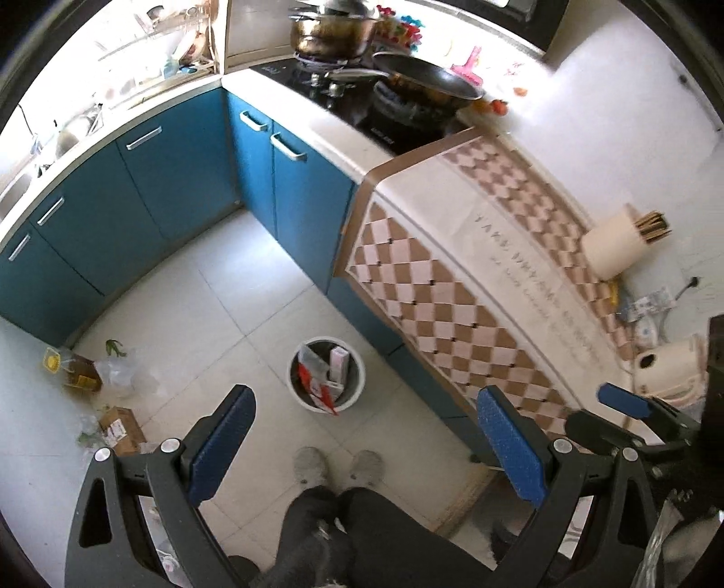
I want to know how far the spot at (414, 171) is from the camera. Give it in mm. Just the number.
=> 524
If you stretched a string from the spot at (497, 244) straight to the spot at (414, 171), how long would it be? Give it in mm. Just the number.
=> 229
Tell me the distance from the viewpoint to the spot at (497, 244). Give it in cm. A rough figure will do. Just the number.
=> 50
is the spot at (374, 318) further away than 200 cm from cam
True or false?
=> false
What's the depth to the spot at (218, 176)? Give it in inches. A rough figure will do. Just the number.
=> 39
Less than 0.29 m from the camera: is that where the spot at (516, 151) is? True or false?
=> false
